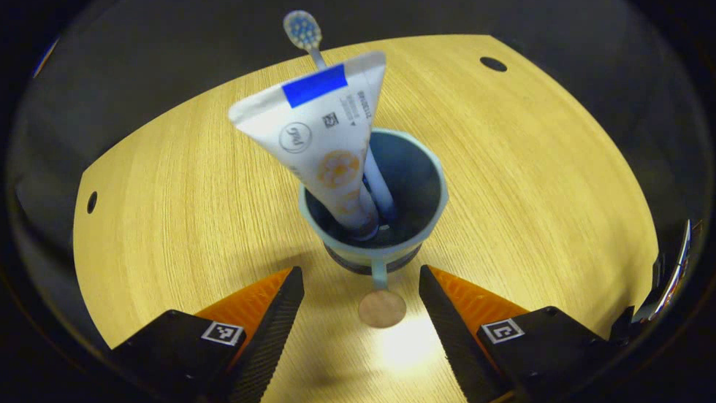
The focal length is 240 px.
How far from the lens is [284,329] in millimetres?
100

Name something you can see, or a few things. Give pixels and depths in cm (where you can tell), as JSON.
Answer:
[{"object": "dark coaster", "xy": [359, 267]}, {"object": "toothbrush", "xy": [303, 30]}, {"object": "toothpaste", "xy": [323, 133]}, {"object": "cup", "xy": [419, 185]}, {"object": "pale wooden desktop", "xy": [549, 206], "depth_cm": 22.1}]

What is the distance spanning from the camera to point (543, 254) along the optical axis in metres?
0.200

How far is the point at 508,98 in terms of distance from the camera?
294 mm

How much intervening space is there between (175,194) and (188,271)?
5.06 inches

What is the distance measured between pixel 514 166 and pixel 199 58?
552mm

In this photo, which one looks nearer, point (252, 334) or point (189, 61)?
point (252, 334)

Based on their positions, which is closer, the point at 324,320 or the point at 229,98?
the point at 324,320

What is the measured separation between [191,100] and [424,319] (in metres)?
0.560

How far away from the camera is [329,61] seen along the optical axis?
0.336 metres

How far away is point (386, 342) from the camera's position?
0.184m

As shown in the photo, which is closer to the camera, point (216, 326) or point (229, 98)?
point (216, 326)

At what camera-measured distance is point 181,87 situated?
0.311m

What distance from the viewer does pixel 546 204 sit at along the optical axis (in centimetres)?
22.3

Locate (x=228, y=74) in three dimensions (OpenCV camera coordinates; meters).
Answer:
(-0.255, -0.272, 0.338)

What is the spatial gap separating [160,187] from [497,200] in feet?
1.546

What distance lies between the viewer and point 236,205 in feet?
0.822

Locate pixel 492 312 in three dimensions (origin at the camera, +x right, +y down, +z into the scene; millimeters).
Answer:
(61, 60, 84)
